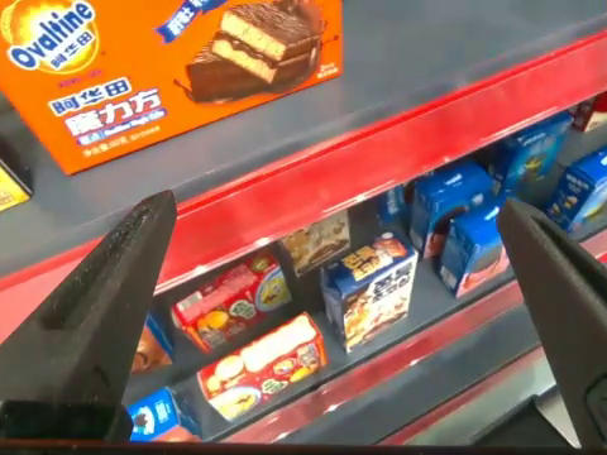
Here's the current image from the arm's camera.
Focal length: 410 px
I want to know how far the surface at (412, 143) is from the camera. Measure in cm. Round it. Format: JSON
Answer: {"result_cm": 23}
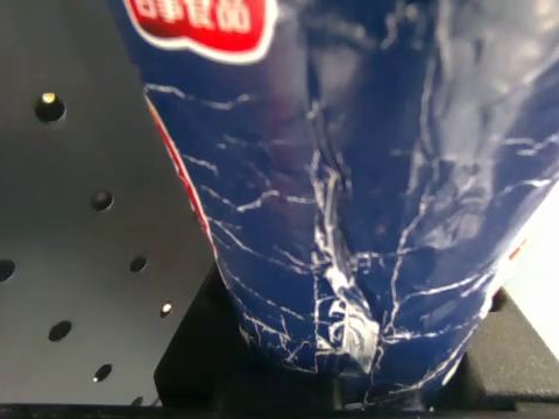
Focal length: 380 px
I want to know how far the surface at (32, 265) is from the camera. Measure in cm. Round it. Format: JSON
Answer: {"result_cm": 9}
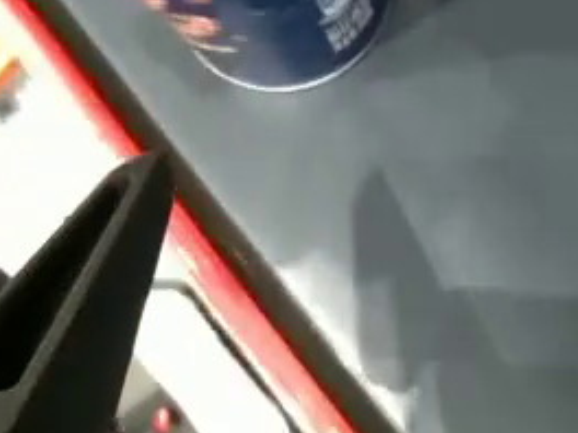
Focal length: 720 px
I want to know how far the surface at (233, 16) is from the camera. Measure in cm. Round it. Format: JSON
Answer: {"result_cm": 17}
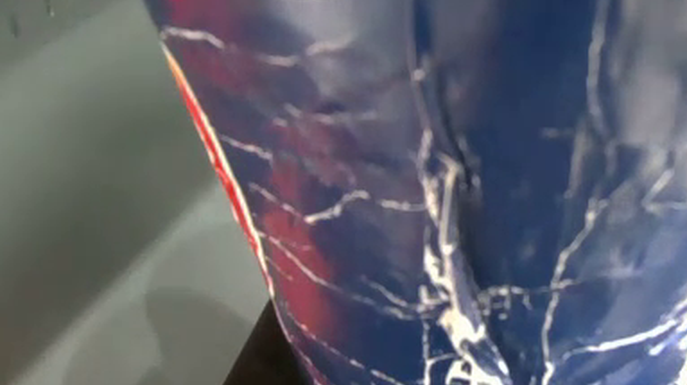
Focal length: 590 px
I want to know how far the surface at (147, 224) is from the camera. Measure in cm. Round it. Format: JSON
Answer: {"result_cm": 30}
